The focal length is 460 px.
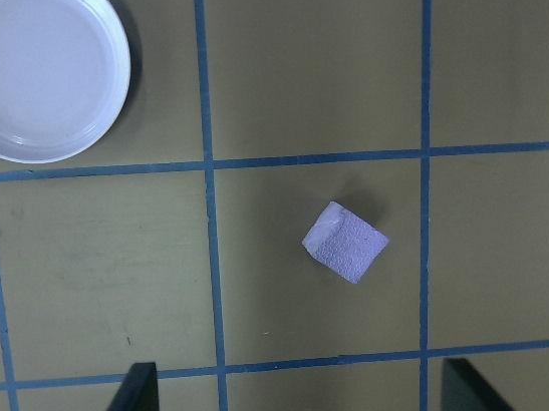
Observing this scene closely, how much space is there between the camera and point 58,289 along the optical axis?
513 millimetres

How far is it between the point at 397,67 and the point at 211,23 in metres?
0.206

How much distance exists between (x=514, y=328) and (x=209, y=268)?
370 mm

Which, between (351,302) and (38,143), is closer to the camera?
(38,143)

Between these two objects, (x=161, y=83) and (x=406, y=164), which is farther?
(x=406, y=164)

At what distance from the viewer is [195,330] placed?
0.532m

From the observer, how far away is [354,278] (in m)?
0.471

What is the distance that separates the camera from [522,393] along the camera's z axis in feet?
1.891

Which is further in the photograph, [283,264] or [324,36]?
[283,264]

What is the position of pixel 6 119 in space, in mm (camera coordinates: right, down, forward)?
(-281, -90, 477)

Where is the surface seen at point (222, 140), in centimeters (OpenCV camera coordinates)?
(-5.7, -7.0, 50.3)

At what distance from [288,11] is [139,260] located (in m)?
0.315

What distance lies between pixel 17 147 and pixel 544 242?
1.953ft

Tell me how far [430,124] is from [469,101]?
1.96 inches

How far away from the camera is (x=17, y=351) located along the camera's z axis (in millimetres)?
520

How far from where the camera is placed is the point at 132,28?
1.569 feet

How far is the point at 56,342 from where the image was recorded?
20.53 inches

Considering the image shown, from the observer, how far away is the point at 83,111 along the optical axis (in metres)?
0.483

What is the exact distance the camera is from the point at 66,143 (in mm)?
480

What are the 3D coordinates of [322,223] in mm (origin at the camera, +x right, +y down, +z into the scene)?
(51, 19, 495)

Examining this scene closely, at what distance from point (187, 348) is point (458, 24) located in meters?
0.470
